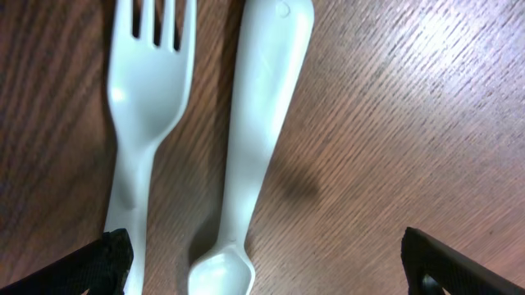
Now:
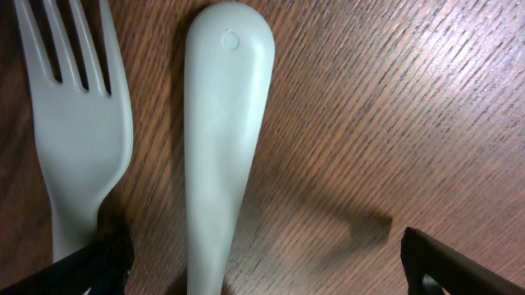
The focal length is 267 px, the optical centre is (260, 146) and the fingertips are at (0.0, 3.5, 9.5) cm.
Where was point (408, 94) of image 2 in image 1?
[411, 64]
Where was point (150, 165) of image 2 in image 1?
[196, 117]
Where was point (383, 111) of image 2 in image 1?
[391, 78]
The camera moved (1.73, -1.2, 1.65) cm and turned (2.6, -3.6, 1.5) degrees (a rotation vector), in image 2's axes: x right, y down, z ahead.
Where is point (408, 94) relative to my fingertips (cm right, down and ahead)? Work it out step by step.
In image 1: (411, 64)
Lens distortion: small
With the camera's turn undone = (411, 64) rotated by (-2.6, 3.6, -1.5) degrees = (430, 70)
Shift in y = 70 − 94 = -24 px
Pixels from centre = 70 − 146 = -76 px
Depth = (focal length × move down − pixels from centre × move ahead) ÷ shift = (267 × (-1.2) − (-76) × 1.65) ÷ (-24) = (-320.4 − (-125.4)) ÷ (-24) = -195 ÷ (-24) = 8.1 cm
Right of the camera = (x − centre x) × depth ÷ focal length = (408 − 260) × 8.1 ÷ 267 = 4.5 cm
Down from the camera = (y − centre y) × depth ÷ focal length = (94 − 146) × 8.1 ÷ 267 = -1.6 cm
From the fingertips = (right, down, depth) − fingertips = (4.5, -1.6, 8.1) − (0.0, 3.5, 9.5) = (4.5, -5.1, -1.4) cm
Would the fingertips close on that exact spot? no
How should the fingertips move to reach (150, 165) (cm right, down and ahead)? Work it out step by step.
In image 1: (196, 117)
Lens distortion: small
With the camera's turn undone = (196, 117) rotated by (-2.6, 3.6, -1.5) degrees = (213, 131)
Shift in x = 213 − 150 = 63 px
Pixels from centre = 213 − 260 = -47 px
Depth = (focal length × move right − pixels from centre × move ahead) ÷ shift = (267 × 1.73 − (-47) × 1.65) ÷ 63 = (461.91 − (-77.55)) ÷ 63 = 539.46 ÷ 63 = 8.6 cm
Right of the camera = (x − centre x) × depth ÷ focal length = (150 − 260) × 8.6 ÷ 267 = -3.5 cm
Down from the camera = (y − centre y) × depth ÷ focal length = (165 − 146) × 8.6 ÷ 267 = 0.6 cm
From the fingertips = (right, down, depth) − fingertips = (-3.5, 0.6, 8.6) − (0.0, 3.5, 9.5) = (-3.5, -2.9, -0.9) cm
Would the fingertips close on that exact spot? no
